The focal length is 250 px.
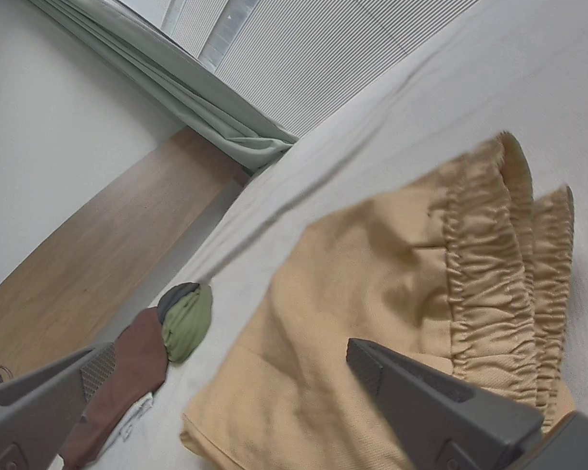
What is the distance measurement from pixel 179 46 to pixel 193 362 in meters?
1.320

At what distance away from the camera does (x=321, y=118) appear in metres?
1.066

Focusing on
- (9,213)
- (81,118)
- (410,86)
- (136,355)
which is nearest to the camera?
(136,355)

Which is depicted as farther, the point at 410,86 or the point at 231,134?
the point at 231,134

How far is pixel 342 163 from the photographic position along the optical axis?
0.451 m

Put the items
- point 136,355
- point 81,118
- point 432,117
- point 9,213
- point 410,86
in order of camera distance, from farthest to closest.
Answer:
point 81,118 → point 9,213 → point 410,86 → point 136,355 → point 432,117

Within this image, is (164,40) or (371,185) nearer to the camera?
(371,185)

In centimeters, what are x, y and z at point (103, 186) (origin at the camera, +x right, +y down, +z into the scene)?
(-80.5, -20.7, 84.9)

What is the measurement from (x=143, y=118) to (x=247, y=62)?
2.046 ft

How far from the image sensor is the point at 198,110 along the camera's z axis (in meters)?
1.057

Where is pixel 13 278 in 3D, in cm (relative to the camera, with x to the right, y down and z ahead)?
(-95.4, 17.7, 51.2)

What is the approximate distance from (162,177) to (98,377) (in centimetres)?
114.2

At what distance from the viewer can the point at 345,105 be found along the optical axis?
2.895ft

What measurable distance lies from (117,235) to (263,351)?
92.2cm

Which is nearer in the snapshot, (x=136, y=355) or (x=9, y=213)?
(x=136, y=355)

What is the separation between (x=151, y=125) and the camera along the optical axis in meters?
1.090

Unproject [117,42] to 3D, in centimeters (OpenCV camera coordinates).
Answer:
(-85.5, -102.0, 85.7)

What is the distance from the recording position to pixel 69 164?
76.8 centimetres

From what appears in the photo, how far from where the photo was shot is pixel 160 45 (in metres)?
0.877

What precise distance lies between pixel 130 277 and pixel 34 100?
1065 millimetres

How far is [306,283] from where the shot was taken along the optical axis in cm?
20.4

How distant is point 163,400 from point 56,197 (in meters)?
0.965

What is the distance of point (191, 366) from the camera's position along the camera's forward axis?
0.305m
